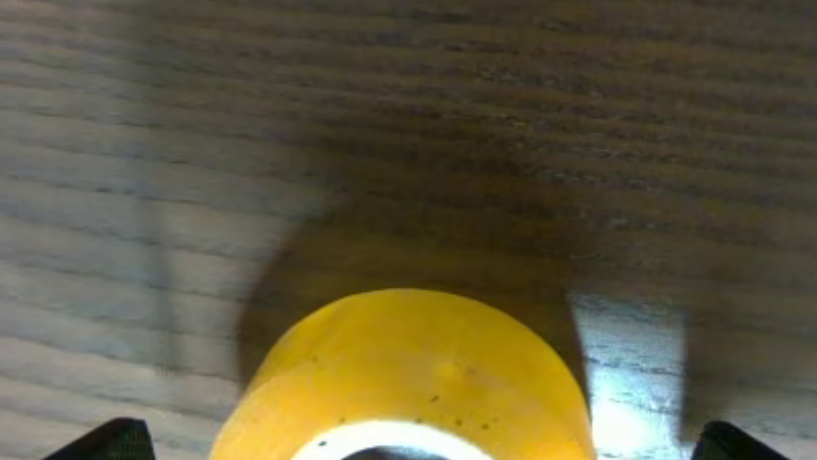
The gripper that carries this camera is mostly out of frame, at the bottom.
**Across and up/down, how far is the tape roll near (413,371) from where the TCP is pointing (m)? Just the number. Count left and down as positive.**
[-0.001, -0.019]

